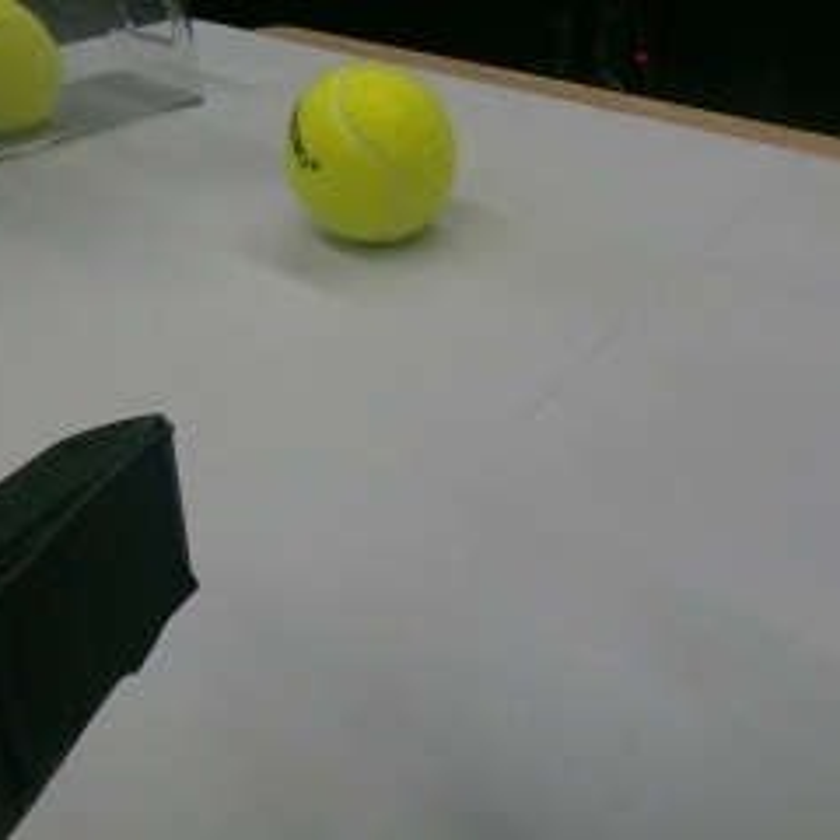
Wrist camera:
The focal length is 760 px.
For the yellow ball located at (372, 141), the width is 6.1 centimeters.
